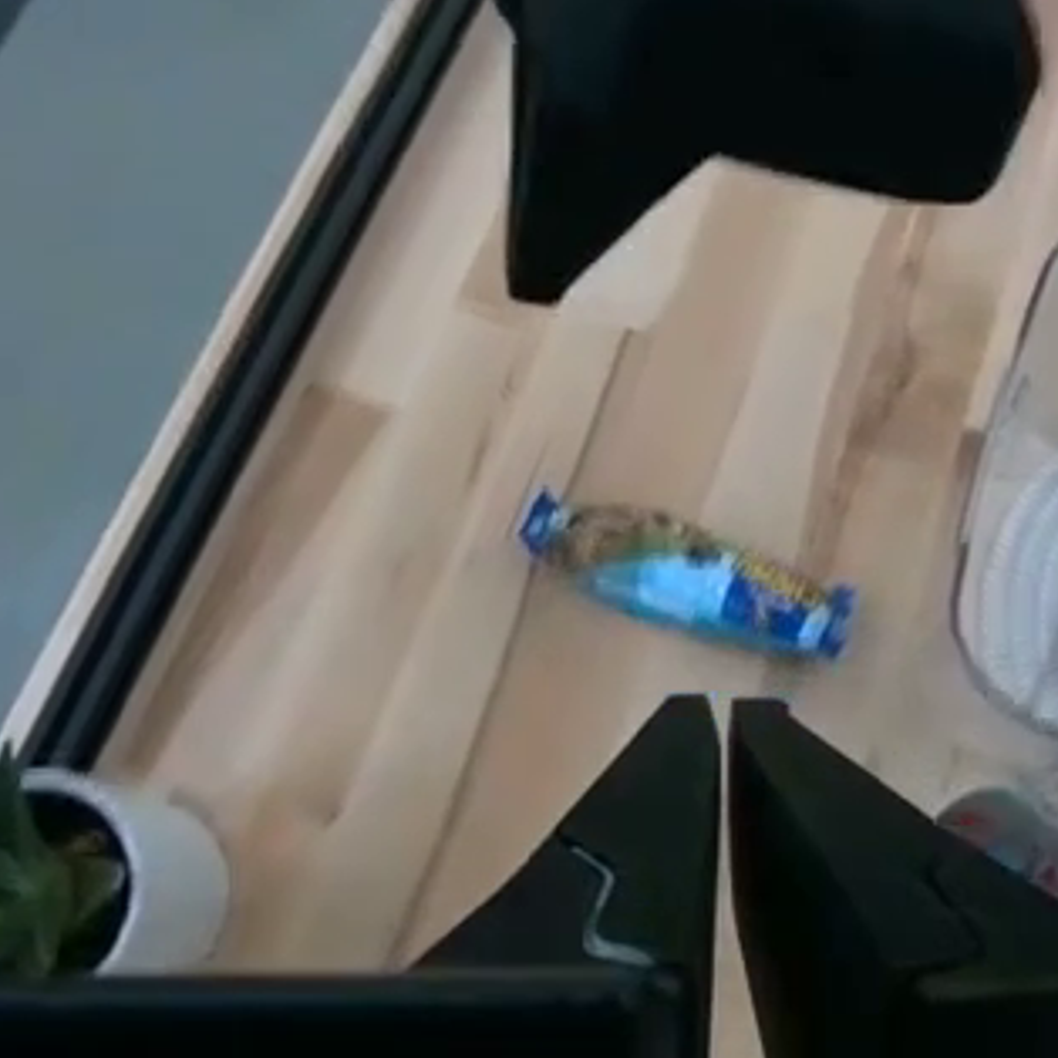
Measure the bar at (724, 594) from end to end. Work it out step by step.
Real size ≈ 13.0 cm
Endpoints: (523, 515), (843, 642)
Size in the image = √((843 - 523)² + (642 - 515)²) = 344 px
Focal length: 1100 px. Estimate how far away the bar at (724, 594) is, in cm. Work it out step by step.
Depth = focal length × real size / size in the image = 1100 × 13.0 / 344 = 41.6 cm
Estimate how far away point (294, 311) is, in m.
0.456
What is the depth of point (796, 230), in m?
0.474
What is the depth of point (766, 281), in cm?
46.7
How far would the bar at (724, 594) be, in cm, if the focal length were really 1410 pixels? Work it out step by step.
Depth = focal length × real size / size in the image = 1410 × 13.0 / 344 = 53.3 cm
